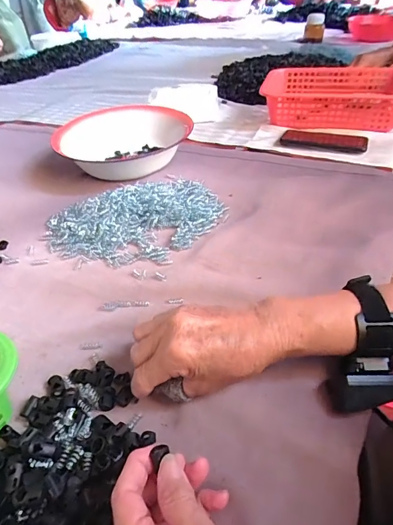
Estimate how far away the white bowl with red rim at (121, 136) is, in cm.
71.1
